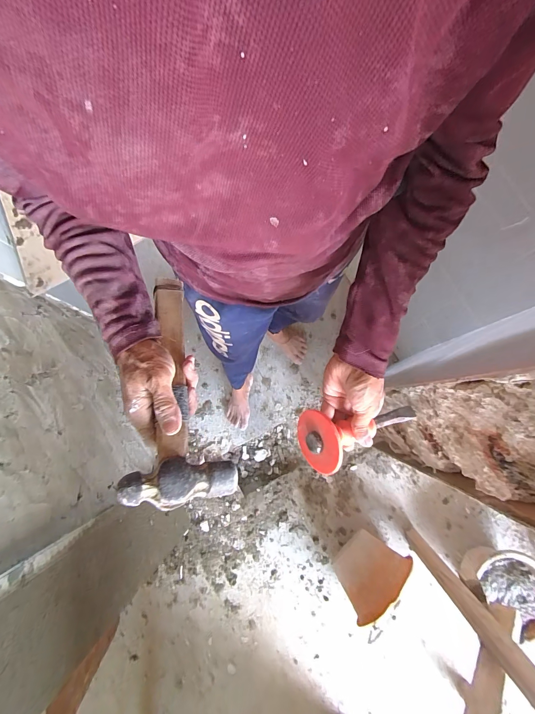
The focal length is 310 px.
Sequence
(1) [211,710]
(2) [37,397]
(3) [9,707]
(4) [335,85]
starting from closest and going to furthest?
(4) [335,85], (3) [9,707], (2) [37,397], (1) [211,710]

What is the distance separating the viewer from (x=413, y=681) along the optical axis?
3.495 ft

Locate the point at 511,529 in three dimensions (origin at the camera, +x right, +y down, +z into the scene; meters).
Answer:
(0.903, 0.634, 1.153)

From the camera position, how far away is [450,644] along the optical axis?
3.444ft

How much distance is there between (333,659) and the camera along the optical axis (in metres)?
1.087

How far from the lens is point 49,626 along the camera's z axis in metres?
0.522

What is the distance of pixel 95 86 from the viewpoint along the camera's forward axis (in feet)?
0.507

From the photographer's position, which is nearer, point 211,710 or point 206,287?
point 206,287

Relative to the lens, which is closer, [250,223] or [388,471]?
[250,223]

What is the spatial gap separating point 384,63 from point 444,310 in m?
0.775

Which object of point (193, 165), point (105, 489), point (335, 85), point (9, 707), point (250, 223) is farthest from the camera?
point (105, 489)

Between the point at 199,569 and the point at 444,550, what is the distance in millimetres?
886

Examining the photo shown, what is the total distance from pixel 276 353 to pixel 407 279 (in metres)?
0.954

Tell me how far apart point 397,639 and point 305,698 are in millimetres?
366

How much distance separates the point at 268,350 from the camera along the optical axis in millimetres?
1277

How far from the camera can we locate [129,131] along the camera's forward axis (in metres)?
0.174

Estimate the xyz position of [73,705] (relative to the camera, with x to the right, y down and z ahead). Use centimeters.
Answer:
(-48.0, 86.0, 77.7)

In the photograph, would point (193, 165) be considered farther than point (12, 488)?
No

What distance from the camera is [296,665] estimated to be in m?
1.081

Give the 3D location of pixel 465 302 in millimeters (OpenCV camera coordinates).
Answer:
(476, -132, 743)

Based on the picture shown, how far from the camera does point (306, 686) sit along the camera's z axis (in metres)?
1.072

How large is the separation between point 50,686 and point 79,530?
24.0cm

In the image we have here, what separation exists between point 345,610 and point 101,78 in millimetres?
1446
